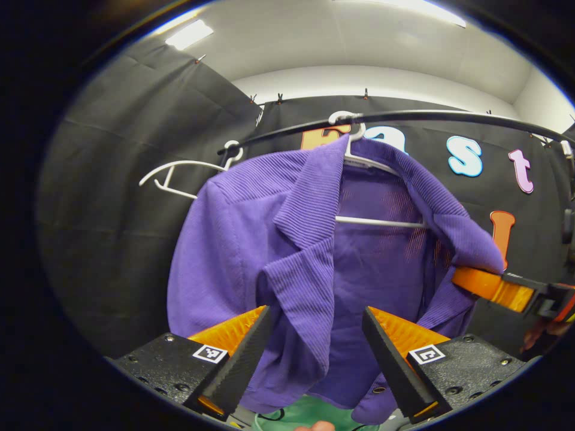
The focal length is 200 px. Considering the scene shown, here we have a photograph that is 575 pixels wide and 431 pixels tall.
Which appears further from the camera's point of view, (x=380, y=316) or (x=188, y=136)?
(x=188, y=136)

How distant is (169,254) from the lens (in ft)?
2.49

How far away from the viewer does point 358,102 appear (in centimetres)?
85.0

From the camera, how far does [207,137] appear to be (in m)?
0.88

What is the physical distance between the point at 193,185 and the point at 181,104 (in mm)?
479

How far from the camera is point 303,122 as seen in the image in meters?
0.98

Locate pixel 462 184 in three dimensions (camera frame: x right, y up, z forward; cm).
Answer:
(77.0, 17.0, 57.9)

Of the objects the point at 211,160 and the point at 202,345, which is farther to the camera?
the point at 211,160

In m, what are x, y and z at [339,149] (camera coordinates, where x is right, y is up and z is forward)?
(0.071, 0.108, 0.253)

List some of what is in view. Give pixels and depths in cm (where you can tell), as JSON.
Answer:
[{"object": "green hamper", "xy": [309, 413]}, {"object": "black rail", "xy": [447, 117], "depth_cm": 16.2}, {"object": "purple ribbed jacket", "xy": [250, 239]}, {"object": "empty white hanger", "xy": [178, 173]}]

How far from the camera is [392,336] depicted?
0.08 metres

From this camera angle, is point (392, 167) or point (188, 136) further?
point (188, 136)

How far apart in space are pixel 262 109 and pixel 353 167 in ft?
4.18

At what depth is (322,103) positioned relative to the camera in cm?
95.8

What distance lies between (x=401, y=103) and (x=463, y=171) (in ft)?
1.77

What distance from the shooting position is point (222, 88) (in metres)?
0.86

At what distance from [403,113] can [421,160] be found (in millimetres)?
634

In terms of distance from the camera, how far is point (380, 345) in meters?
0.08
